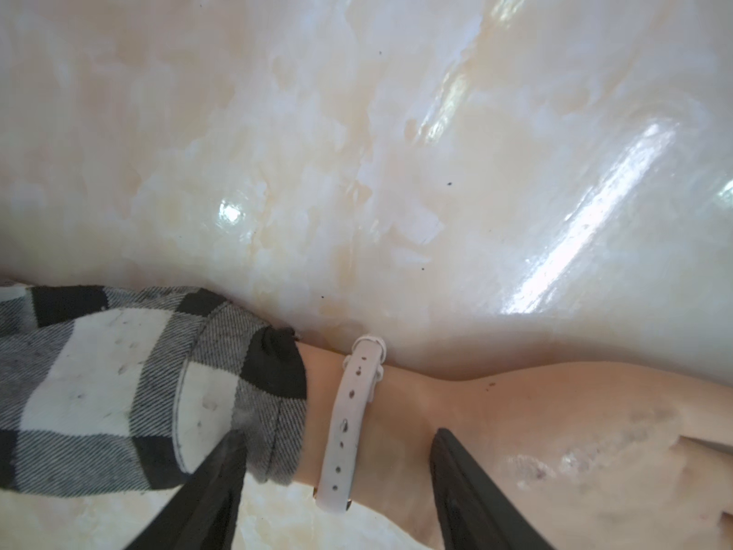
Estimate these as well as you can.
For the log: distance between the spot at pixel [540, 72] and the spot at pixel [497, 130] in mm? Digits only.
19
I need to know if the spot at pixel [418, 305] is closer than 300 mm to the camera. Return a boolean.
True
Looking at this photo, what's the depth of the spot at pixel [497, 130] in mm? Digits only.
108
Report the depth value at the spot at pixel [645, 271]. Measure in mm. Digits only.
115
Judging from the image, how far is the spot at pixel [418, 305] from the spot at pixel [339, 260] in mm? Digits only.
37
